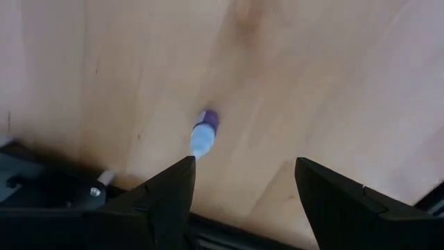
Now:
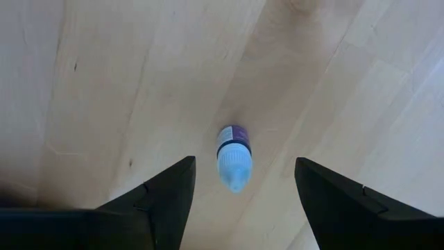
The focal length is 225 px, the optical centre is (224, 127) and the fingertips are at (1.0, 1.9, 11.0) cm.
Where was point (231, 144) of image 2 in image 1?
[200, 125]
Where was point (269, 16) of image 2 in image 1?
[227, 31]
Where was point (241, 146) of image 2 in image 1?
[209, 126]
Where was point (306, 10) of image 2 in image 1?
[252, 26]
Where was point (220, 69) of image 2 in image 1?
[195, 71]
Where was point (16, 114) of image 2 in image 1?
[61, 105]
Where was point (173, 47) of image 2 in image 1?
[160, 59]
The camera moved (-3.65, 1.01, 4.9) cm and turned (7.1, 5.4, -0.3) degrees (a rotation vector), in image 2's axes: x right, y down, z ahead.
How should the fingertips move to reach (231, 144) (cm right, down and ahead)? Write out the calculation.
In image 1: (200, 125)
Lens distortion: small
Corrected for the turn = (200, 125) rotated by (-7.1, -5.4, 0.3) degrees = (178, 153)
Disparity in x = 178 - 231 = -53 px
Pixels from centre = 178 - 224 = -46 px
Depth = (focal length * move right - pixels from centre * move ahead) / disparity = (225 * (-3.65) - (-46) * 4.9) / (-53) = (-821.25 - (-225.4)) / (-53) = -595.85 / (-53) = 11.2 cm
Right of the camera = (x - centre x) * depth / focal length = (231 - 224) * 11.2 / 225 = 0.3 cm
Down from the camera = (y - centre y) * depth / focal length = (144 - 127) * 11.2 / 225 = 0.8 cm
From the fingertips = (right, down, depth) - fingertips = (0.3, 0.8, 11.2) - (1.0, 1.9, 11.0) = (-0.7, -1.1, 0.2) cm
Is that point where the fingertips would close? maybe
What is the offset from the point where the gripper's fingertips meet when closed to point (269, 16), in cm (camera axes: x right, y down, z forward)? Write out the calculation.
In image 1: (227, 31)
Lens distortion: small
Corrected for the turn = (227, 31) rotated by (-7.1, -5.4, 0.3) degrees = (206, 62)
Disparity in x = 206 - 269 = -63 px
Pixels from centre = 206 - 224 = -18 px
Depth = (focal length * move right - pixels from centre * move ahead) / disparity = (225 * (-3.65) - (-18) * 4.9) / (-63) = (-821.25 - (-88.2)) / (-63) = -733.05 / (-63) = 11.6 cm
Right of the camera = (x - centre x) * depth / focal length = (269 - 224) * 11.6 / 225 = 2.3 cm
Down from the camera = (y - centre y) * depth / focal length = (16 - 127) * 11.6 / 225 = -5.7 cm
From the fingertips = (right, down, depth) - fingertips = (2.3, -5.7, 11.6) - (1.0, 1.9, 11.0) = (1.3, -7.6, 0.6) cm
Is that point where the fingertips would close? no
